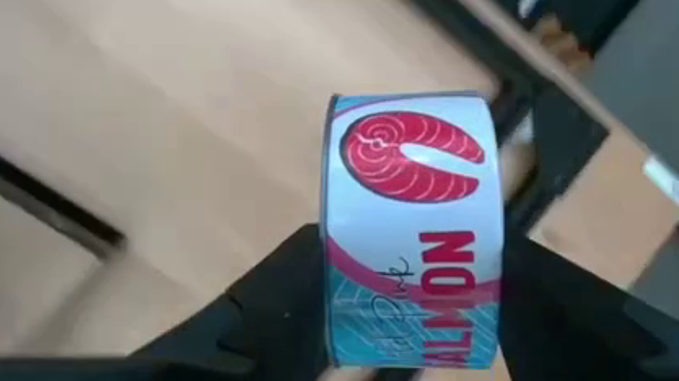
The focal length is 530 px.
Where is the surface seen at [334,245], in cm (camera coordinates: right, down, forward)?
(-0.1, 0.9, 9.4)

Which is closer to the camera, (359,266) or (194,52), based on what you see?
(359,266)

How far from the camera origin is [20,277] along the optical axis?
0.341 metres

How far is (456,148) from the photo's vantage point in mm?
96

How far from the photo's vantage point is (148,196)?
34.9 cm

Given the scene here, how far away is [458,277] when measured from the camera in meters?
0.093

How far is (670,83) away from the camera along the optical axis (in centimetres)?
131.7

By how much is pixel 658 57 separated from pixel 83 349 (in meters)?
1.435

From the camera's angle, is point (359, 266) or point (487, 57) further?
point (487, 57)

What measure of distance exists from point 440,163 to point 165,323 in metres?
0.316

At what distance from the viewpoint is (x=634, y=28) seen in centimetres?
127.7

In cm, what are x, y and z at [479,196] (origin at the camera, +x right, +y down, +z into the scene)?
(2.5, 0.1, 9.3)

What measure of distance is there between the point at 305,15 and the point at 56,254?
0.726 feet

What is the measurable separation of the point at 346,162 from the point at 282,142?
26.2 cm

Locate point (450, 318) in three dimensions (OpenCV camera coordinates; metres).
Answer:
(0.020, 0.023, 0.096)

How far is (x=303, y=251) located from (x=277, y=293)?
0.052 ft

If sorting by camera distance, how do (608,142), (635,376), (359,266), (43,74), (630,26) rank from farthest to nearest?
(630,26)
(608,142)
(43,74)
(359,266)
(635,376)

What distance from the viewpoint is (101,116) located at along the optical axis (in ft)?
1.103

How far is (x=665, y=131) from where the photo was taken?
1337mm

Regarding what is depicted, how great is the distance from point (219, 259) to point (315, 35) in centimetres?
16.3

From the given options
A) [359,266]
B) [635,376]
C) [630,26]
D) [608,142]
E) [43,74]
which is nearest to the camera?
[635,376]

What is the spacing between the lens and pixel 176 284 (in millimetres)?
361

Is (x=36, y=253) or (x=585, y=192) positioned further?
(x=585, y=192)
